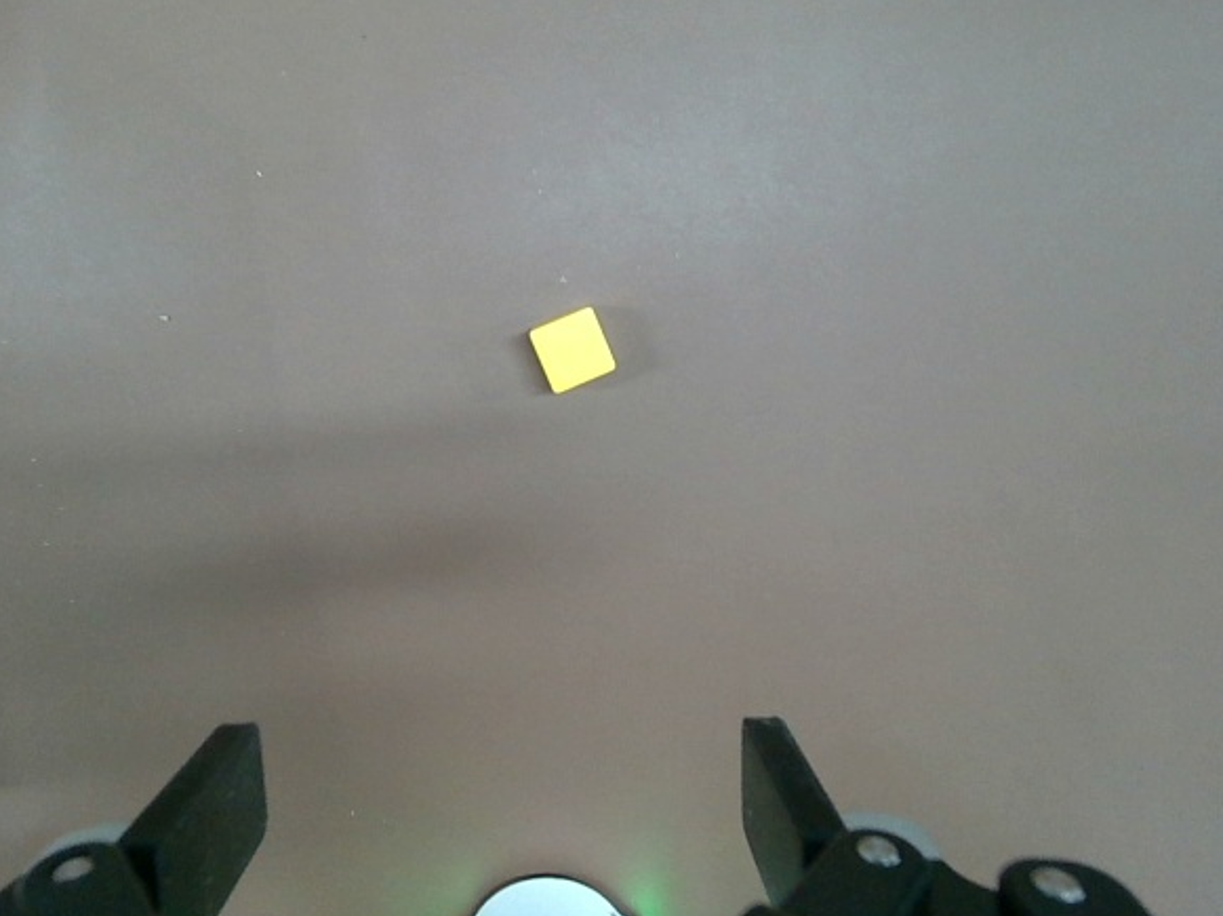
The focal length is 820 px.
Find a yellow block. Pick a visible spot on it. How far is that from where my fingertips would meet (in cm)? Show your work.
Where the fingertips would meet: at (503, 733), depth ~ 16.4 cm
Yellow block: at (573, 350), depth ~ 61.0 cm
Forward = object depth - fingertip depth = 61.0 - 16.4 = 44.6 cm
Right of the fingertips ~ 2.3 cm
Down from the fingertips ~ -12.4 cm
Total distance = sqrt(forward**2 + right**2 + down**2) = sqrt(44.6**2 + 2.3**2 + (-12.4)**2) = 46.3 cm
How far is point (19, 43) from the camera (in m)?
0.602
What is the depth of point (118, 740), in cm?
71.3
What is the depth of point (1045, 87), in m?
0.602
